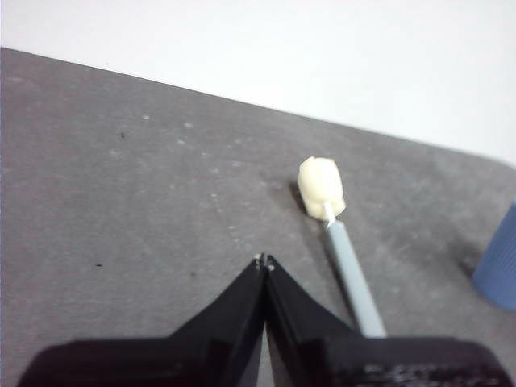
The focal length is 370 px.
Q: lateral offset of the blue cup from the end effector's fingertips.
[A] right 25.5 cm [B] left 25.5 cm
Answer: [A] right 25.5 cm
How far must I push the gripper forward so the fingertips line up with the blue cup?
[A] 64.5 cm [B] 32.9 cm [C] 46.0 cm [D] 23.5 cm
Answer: [D] 23.5 cm
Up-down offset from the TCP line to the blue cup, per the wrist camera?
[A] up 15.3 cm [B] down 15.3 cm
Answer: [B] down 15.3 cm
